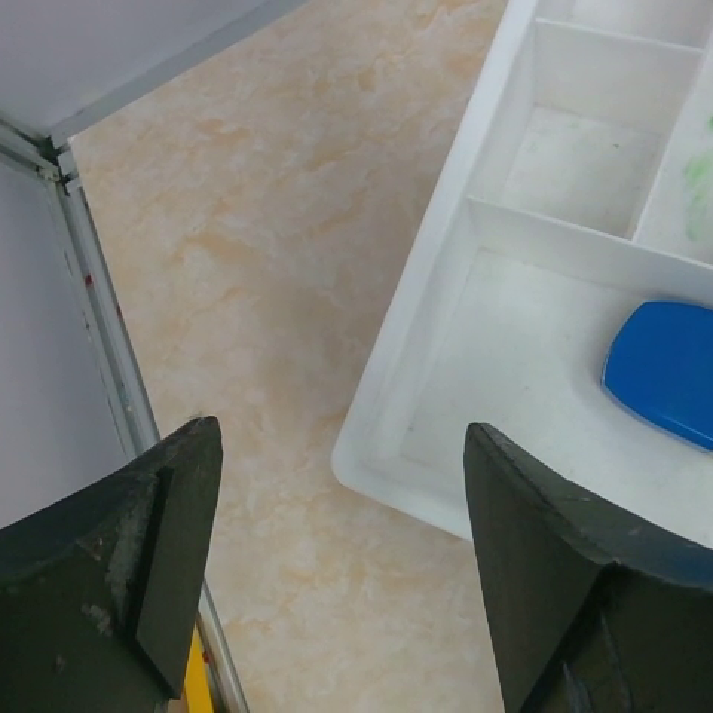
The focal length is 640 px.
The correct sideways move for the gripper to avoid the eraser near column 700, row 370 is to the left.
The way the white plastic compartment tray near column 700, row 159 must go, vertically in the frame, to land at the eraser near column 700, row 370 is down.
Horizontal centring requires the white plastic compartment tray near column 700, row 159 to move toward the left.
